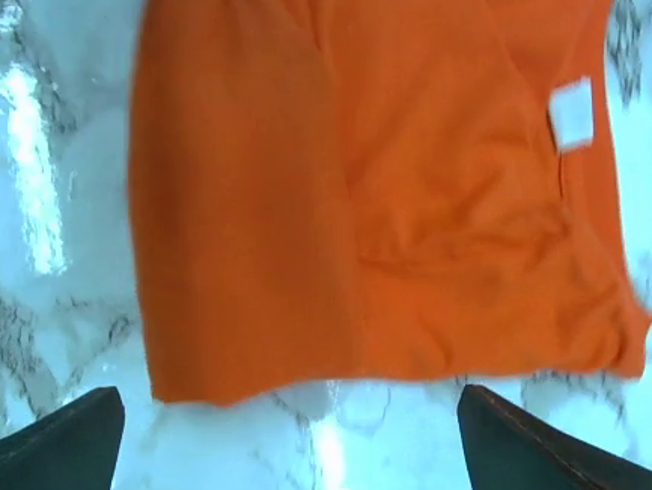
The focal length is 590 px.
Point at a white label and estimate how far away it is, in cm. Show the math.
Position in the image: (571, 101)
Endpoints: (570, 85), (573, 149)
Span in pixels = √((573 − 570)² + (149 − 85)²) = 64 px
True span ≈ 3.0 cm
Distance from the camera = focal length × true span ÷ span in pixels = 590 × 3.0 ÷ 64 = 27.7 cm
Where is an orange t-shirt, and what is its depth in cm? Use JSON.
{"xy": [360, 205], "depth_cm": 25.8}
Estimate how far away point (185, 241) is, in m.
0.217
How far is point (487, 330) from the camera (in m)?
0.270
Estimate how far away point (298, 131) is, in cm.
22.4
